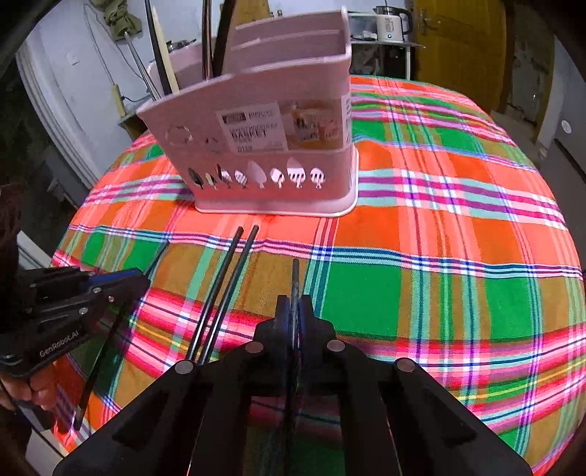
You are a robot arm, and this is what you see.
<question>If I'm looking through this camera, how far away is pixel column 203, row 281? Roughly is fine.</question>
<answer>15cm.</answer>
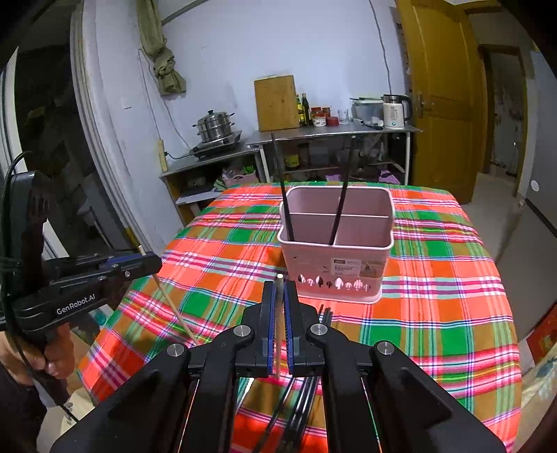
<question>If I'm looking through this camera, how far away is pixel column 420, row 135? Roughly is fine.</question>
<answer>119cm.</answer>
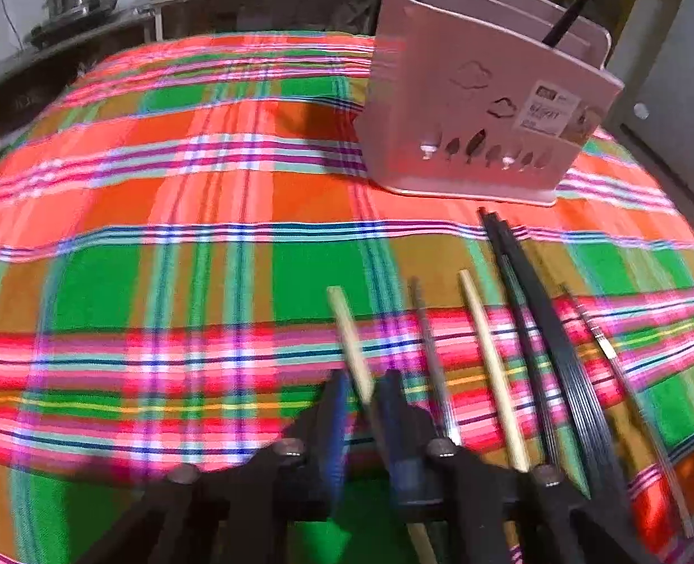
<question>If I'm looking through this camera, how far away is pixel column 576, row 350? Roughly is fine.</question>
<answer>15cm.</answer>
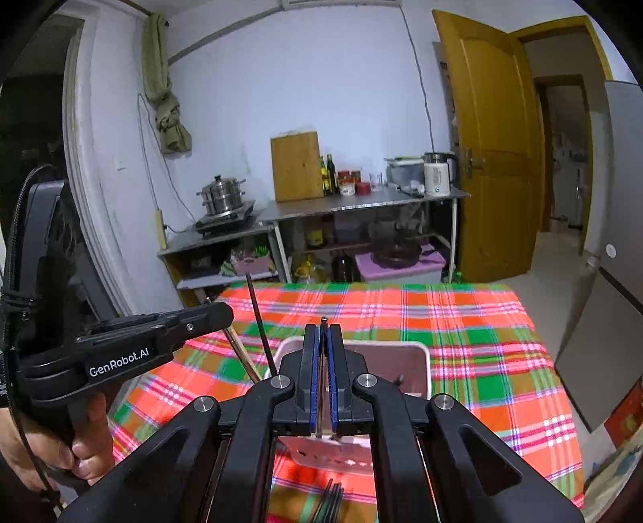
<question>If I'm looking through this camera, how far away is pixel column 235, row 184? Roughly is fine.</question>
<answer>134cm.</answer>
